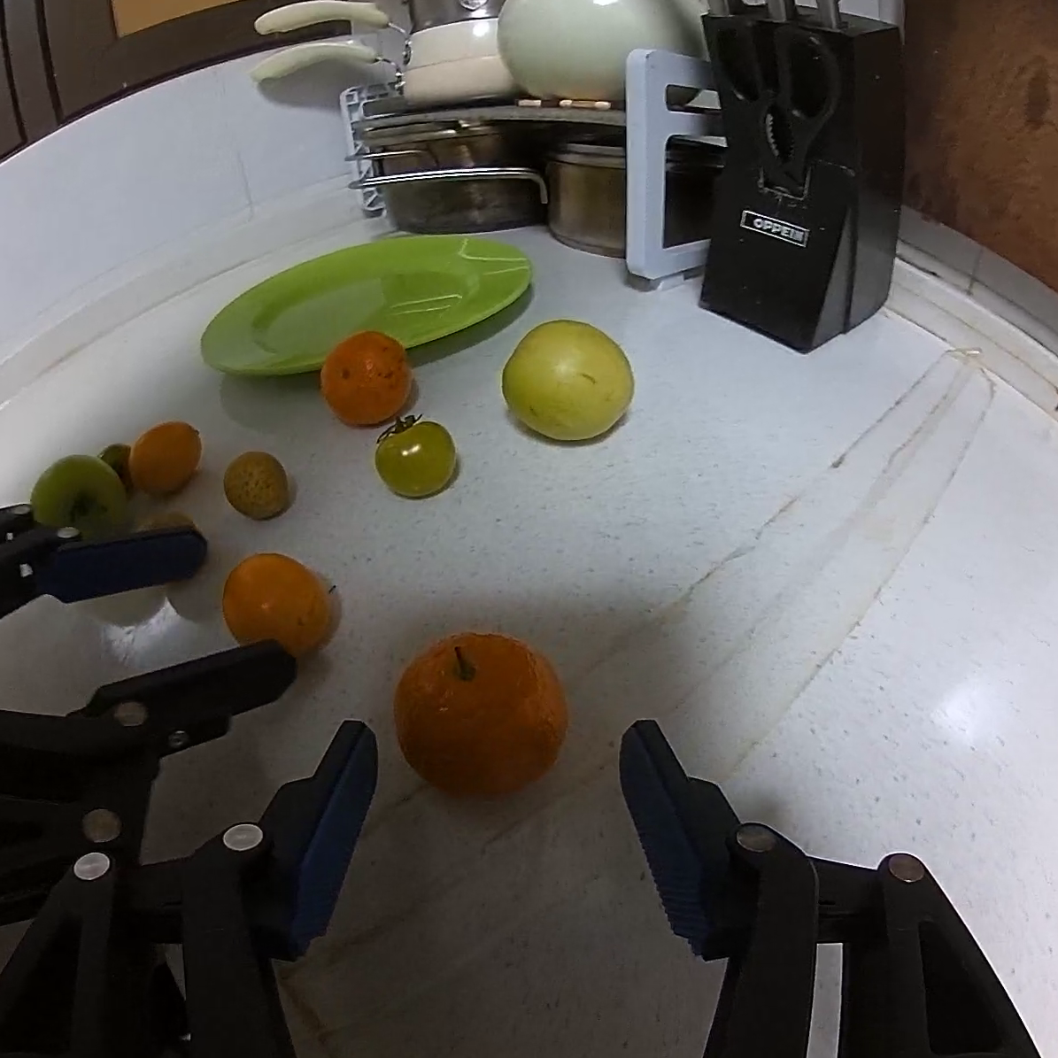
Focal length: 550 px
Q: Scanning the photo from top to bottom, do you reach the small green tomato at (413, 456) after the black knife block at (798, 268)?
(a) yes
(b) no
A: (a)
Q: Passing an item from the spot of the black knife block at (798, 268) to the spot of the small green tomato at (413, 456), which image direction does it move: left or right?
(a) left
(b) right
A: (a)
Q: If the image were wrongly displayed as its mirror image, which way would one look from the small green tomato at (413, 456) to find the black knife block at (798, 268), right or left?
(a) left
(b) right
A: (a)
